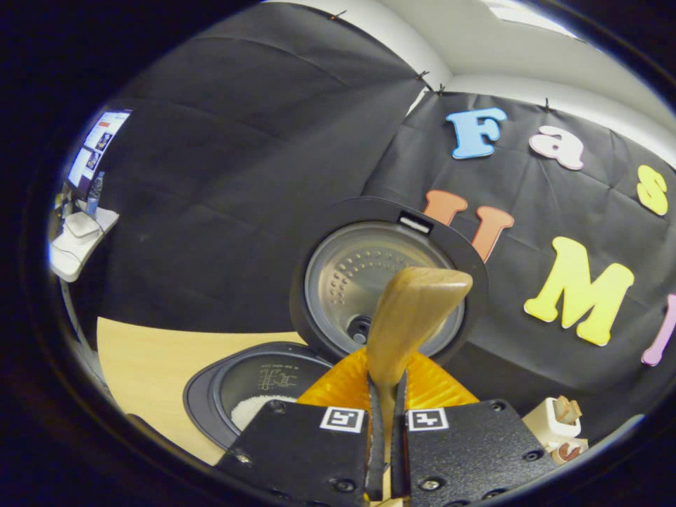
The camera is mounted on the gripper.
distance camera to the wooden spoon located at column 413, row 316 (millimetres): 79
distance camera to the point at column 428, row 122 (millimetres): 779
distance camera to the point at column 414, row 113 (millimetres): 804
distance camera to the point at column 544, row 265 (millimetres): 453
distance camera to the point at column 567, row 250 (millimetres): 410
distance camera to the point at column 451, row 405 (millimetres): 65
